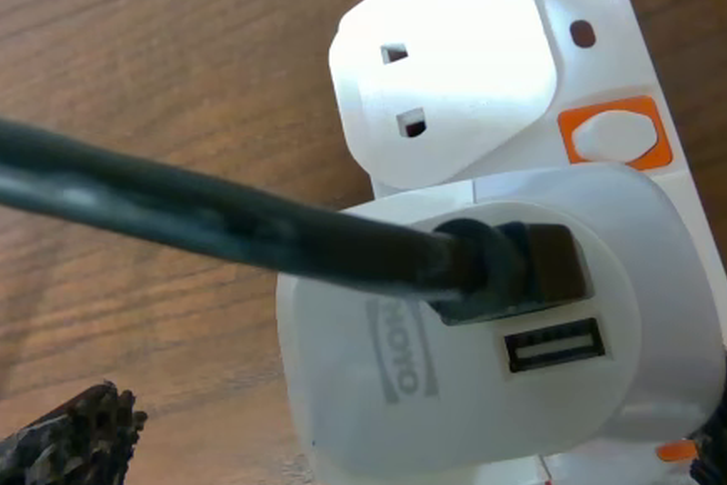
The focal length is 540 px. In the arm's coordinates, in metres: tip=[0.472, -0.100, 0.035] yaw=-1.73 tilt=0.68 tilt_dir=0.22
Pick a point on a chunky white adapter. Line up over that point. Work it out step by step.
Chunky white adapter: pixel (487, 336)
Going straight down, the gripper lands at: (378, 415)
Gap right in the picture: about 0.021 m
Gap up in the picture: about 0.014 m
Picture right, in the arm's axes = (cos(yaw), sin(yaw)) = (cos(-1.73), sin(-1.73)) = (-0.159, -0.987)
Picture up, in the arm's axes = (-sin(yaw), cos(yaw)) = (0.987, -0.159)
Move = gap right * picture right + gap up * picture up = 0.021 * (-0.159, -0.987) + 0.014 * (0.987, -0.159) = (0.010, -0.023) m
Goal = tip + move = (0.472, -0.100) + (0.010, -0.023) = (0.482, -0.123) m
Length of the move = sqrt(0.010^2 + (-0.023)^2) = 0.025 m
Lined up to begin with (within 0.02 m)? 0.025 >= 0.02, so no
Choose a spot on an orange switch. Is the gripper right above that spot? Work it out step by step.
Orange switch: pixel (615, 137)
Going straight down, the gripper lands at: (378, 415)
Gap right in the picture: about 0.044 m
Gap up in the picture: about 0.054 m
Picture right, in the arm's axes = (cos(yaw), sin(yaw)) = (cos(-1.73), sin(-1.73)) = (-0.159, -0.987)
Picture up, in the arm's axes = (-sin(yaw), cos(yaw)) = (0.987, -0.159)
Move = gap right * picture right + gap up * picture up = 0.044 * (-0.159, -0.987) + 0.054 * (0.987, -0.159) = (0.046, -0.052) m
Goal = tip + move = (0.472, -0.100) + (0.046, -0.052) = (0.518, -0.152) m
Length of the move = sqrt(0.046^2 + (-0.052)^2) = 0.069 m
Lined up (within 0.02 m)? 0.069 >= 0.02, so no
